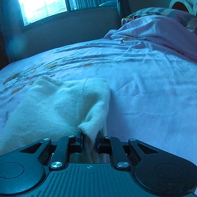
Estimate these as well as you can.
**Question:** In this picture, how far from the camera is the point at (117, 25)?
[A] 33.6 inches [B] 58.8 inches [C] 19.2 inches
**Answer:** B

**Question:** Please report the distance between the lens and the point at (65, 80).
[A] 12.6 inches [B] 27.7 inches
**Answer:** A

**Question:** Camera-to-point at (184, 73) range?
[A] 20.4 inches [B] 11.3 inches
**Answer:** B

**Question:** Estimate how far from the lens the point at (158, 55) is.
[A] 16.5 inches [B] 9.8 inches
**Answer:** A

**Question:** Is the point at (76, 107) further away from the camera than the point at (120, 68)?
[A] Yes [B] No
**Answer:** B

**Question:** distance the point at (120, 68) and the point at (137, 143)
[A] 10.9 inches [B] 19.9 inches
**Answer:** A

**Question:** What's the distance from my viewpoint to the point at (137, 143)?
[A] 5.9 inches [B] 3.3 inches
**Answer:** B

**Question:** Find the distance between the point at (65, 80) and the point at (184, 73).
[A] 15.1 inches [B] 7.2 inches [C] 10.4 inches [D] 4.9 inches
**Answer:** A

